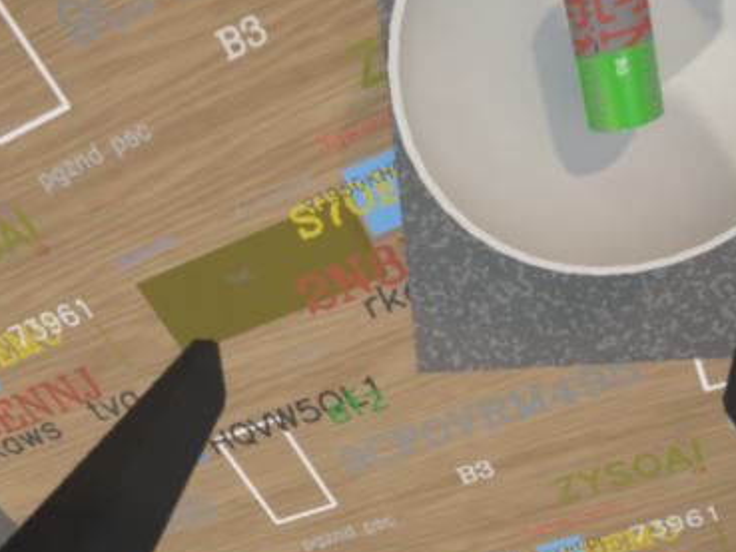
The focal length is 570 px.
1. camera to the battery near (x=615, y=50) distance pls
17.7 centimetres
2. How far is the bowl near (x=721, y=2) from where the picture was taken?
18.6 centimetres
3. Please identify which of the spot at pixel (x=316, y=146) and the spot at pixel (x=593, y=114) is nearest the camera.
the spot at pixel (x=593, y=114)
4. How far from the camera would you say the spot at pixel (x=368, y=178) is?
24.0 centimetres
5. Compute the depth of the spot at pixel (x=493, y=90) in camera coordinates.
21.2 centimetres
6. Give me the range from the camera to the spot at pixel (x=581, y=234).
21.2 centimetres
